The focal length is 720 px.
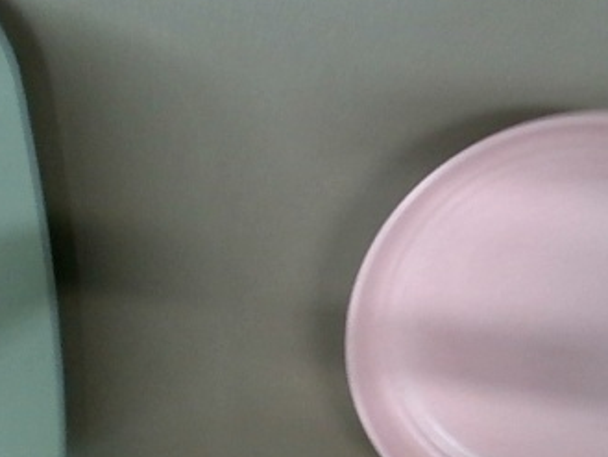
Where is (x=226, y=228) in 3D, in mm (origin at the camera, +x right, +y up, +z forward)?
(-33, 0, 321)

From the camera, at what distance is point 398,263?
301mm

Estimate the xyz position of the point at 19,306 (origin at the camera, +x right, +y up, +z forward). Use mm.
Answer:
(-110, -31, 297)

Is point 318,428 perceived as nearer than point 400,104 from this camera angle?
No

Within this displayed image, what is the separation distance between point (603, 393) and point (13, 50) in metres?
0.292

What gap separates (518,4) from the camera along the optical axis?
275 mm

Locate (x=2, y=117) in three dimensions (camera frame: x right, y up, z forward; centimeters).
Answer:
(-11.0, 4.0, 28.6)

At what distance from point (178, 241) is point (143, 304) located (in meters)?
0.036

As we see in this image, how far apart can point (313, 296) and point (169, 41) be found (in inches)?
4.79

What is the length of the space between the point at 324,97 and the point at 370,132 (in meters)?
0.023

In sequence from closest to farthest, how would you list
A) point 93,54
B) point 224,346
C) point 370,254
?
point 370,254
point 93,54
point 224,346

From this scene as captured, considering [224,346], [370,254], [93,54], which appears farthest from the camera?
[224,346]

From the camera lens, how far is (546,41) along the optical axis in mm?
276

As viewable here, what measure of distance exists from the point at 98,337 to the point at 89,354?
0.010 metres

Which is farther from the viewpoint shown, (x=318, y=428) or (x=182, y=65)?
(x=318, y=428)

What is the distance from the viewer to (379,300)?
304mm

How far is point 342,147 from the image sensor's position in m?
0.303

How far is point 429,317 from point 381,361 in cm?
2.9

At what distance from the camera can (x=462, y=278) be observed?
304mm

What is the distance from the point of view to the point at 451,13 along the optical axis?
0.919 ft

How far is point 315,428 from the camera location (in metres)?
0.341

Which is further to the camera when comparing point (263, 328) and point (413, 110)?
point (263, 328)

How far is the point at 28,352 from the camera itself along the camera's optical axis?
0.307 meters
